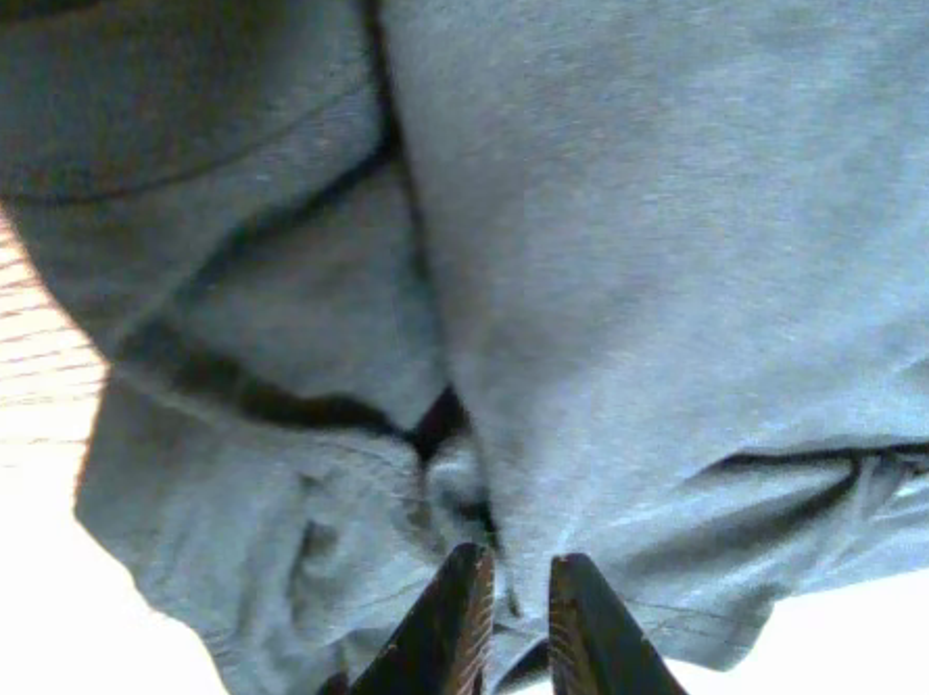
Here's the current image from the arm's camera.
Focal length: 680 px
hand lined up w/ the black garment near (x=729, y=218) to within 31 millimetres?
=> no
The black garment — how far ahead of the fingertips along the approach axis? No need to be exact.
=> Close to 59 millimetres.
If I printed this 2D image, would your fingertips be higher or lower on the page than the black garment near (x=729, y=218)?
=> In the 2D image, the fingertips appear lower than the black garment near (x=729, y=218).
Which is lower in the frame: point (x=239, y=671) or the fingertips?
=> Point (x=239, y=671) is lower in the frame.
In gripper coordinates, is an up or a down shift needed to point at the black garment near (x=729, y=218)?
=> You'd move up.
